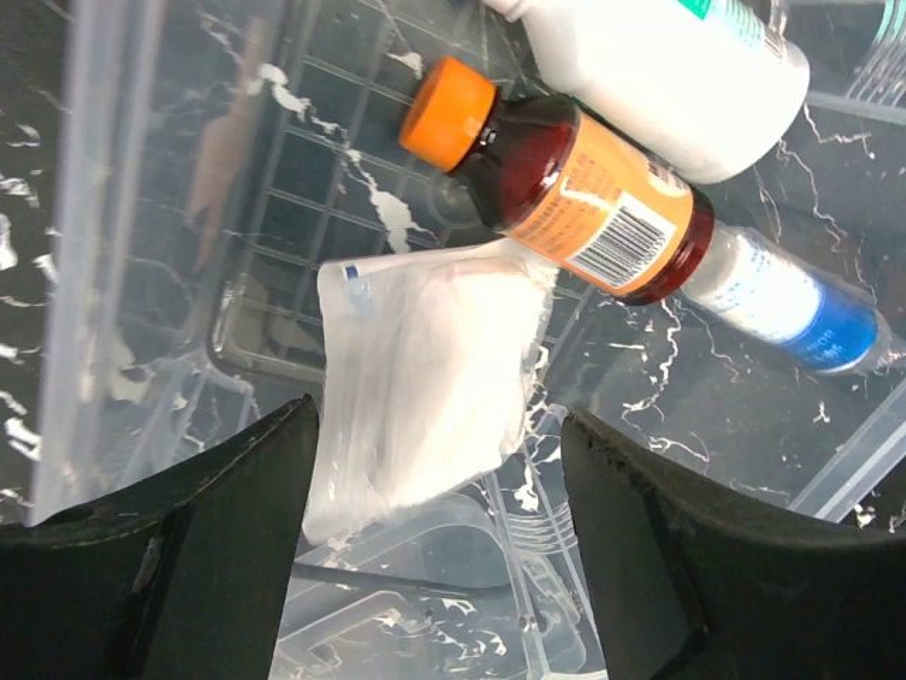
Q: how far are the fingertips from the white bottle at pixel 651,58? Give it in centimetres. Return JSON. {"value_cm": 11.1}
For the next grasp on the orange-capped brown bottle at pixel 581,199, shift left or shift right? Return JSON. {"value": "right"}
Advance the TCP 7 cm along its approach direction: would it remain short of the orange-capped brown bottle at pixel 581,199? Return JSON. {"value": false}
